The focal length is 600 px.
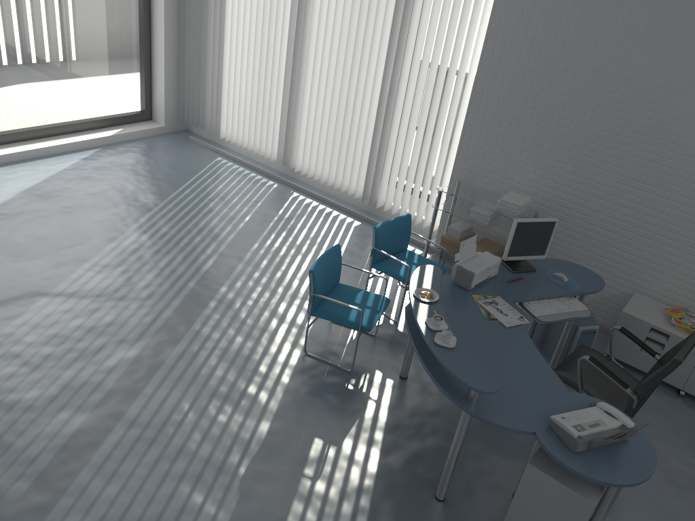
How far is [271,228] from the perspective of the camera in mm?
6141

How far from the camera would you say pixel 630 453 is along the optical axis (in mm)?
2962

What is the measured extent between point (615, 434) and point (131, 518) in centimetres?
248

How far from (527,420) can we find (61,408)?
2734 mm

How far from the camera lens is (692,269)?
4781mm

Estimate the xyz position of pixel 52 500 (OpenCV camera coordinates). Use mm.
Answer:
(-1534, 1248, 3131)

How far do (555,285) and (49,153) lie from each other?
575 cm

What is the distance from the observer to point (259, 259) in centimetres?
558

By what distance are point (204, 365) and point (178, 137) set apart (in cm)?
471

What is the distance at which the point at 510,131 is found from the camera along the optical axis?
5.34 m

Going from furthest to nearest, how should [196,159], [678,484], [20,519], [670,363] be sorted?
1. [196,159]
2. [678,484]
3. [670,363]
4. [20,519]

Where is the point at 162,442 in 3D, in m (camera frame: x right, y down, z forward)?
(-1.09, 1.08, 3.56)

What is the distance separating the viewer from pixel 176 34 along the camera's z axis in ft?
25.1

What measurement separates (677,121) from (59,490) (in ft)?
15.7

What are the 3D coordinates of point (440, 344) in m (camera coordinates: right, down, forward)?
(0.51, 0.46, 3.26)

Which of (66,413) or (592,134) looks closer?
(66,413)

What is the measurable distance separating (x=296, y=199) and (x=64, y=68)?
10.3 ft

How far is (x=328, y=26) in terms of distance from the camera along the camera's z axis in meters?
6.26

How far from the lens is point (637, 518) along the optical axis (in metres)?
3.58

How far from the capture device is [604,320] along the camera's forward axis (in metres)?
5.36

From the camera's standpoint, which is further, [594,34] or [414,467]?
[594,34]

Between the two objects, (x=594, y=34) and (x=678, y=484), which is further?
(x=594, y=34)

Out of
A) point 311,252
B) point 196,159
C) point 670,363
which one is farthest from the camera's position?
point 196,159
